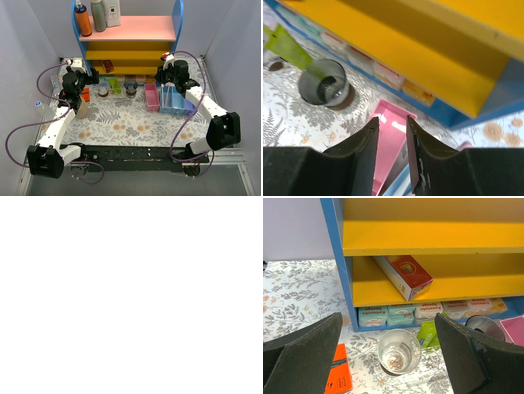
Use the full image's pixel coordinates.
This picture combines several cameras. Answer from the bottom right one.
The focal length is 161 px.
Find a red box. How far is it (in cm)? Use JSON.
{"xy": [403, 275], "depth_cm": 30.0}
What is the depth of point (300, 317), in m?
0.43
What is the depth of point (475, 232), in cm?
24.3
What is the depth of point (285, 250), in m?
0.51
